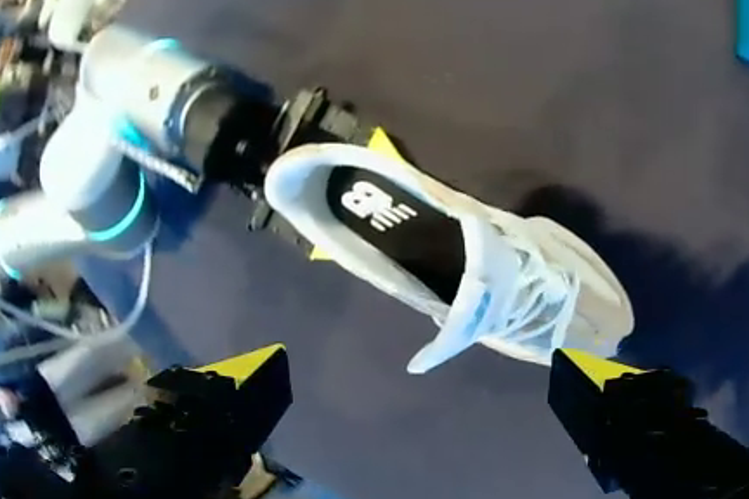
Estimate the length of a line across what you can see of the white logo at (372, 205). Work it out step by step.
Actual size ≈ 5.0 cm
Endpoints: (348, 191), (400, 222)
Size in pixels = √((400 - 348)² + (222 - 191)²) = 61 px
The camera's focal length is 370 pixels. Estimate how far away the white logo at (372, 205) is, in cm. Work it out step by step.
Depth = focal length · actual size / size in pixels = 370 · 5.0 / 61 = 30.3 cm
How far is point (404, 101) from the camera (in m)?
0.32
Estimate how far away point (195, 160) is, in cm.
21.9
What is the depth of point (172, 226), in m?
0.41
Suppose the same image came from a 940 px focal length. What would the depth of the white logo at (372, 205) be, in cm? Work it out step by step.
Depth = focal length · actual size / size in pixels = 940 · 5.0 / 61 = 77.0 cm
